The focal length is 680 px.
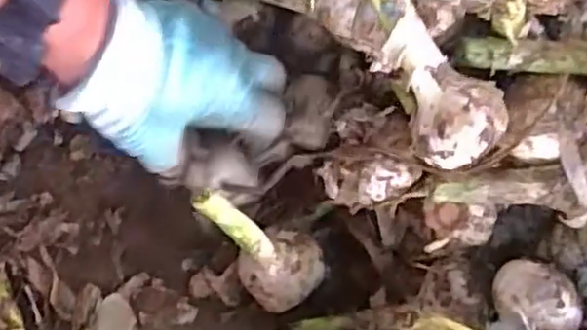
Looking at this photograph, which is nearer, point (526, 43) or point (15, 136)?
point (526, 43)

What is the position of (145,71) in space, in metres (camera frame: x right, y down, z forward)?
(-0.072, -0.045, 0.330)

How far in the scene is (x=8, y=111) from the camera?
0.431 metres

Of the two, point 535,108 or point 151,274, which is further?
point 151,274

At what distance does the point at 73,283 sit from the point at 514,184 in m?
0.262

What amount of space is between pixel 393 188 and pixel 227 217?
0.305 ft

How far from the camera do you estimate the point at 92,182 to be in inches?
17.00

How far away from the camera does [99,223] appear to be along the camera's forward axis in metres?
0.424

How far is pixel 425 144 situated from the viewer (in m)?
0.335

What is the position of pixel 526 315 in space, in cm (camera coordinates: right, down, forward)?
(11.3, 7.4, 33.1)

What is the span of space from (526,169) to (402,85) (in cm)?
7.4

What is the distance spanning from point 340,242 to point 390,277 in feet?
0.153

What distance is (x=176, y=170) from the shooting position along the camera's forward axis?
393 mm

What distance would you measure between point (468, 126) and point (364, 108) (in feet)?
0.208

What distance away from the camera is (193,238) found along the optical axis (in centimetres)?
42.6

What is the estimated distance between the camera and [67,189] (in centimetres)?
42.8

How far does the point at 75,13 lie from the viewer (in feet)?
1.026

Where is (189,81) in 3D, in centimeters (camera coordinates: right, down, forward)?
(-5.1, -4.1, 33.5)

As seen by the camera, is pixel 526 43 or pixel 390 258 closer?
pixel 526 43

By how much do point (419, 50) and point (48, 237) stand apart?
25.0 centimetres

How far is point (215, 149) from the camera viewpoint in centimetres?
38.6
